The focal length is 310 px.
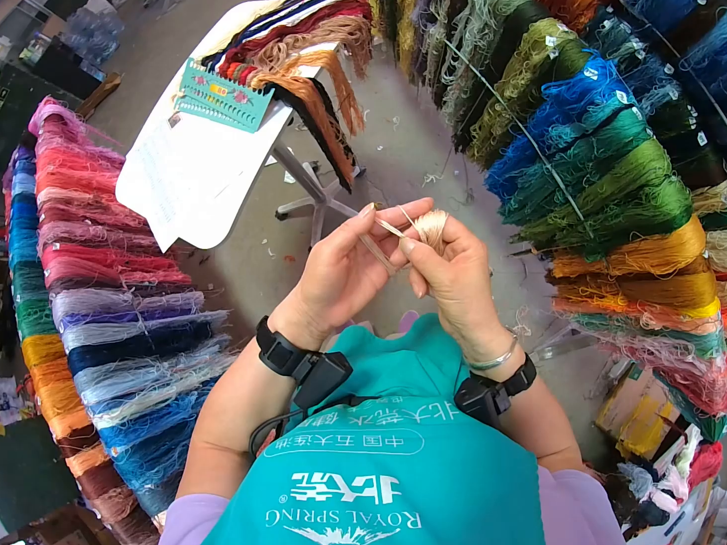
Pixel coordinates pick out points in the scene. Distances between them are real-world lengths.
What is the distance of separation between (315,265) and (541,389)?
0.265m

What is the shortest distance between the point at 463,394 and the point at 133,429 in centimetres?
62.8

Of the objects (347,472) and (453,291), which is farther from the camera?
(453,291)

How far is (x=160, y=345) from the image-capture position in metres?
0.650

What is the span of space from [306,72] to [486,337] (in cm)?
49.7

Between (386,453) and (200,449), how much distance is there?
8.31 inches

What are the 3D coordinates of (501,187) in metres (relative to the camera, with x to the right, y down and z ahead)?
(0.395, -0.249, 0.799)

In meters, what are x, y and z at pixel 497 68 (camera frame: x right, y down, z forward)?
(0.282, -0.439, 0.501)

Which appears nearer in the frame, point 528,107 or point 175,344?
point 528,107

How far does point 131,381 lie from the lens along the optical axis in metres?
0.495

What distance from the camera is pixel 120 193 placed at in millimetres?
472

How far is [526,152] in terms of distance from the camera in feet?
1.952

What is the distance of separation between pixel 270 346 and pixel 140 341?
55.7 cm

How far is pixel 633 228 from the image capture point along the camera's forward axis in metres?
0.376

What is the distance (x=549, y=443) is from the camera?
255mm

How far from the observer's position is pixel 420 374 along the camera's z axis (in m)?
0.371

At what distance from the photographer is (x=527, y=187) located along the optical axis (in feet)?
2.236

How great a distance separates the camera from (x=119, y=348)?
0.507 metres

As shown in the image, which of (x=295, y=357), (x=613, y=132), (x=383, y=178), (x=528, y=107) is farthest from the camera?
(x=383, y=178)

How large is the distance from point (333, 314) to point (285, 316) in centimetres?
4.7

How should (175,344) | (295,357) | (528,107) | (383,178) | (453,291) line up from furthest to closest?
(383,178)
(175,344)
(528,107)
(295,357)
(453,291)

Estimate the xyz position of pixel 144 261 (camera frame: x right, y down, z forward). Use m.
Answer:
(-0.655, -0.040, 0.749)
